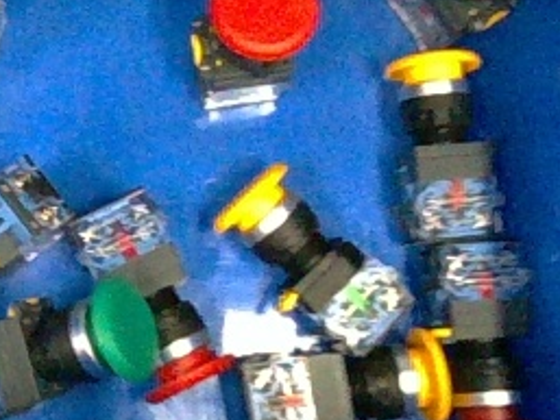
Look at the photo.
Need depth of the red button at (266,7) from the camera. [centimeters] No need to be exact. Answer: 30 cm
